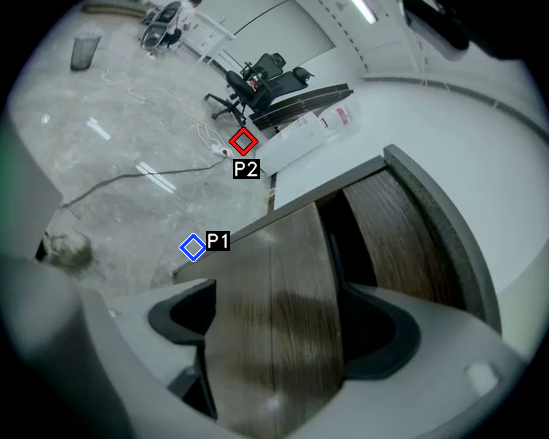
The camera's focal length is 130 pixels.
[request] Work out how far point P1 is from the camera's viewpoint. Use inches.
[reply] 24.7 inches
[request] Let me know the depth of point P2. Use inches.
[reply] 55.8 inches
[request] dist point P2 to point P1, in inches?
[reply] 53.4 inches
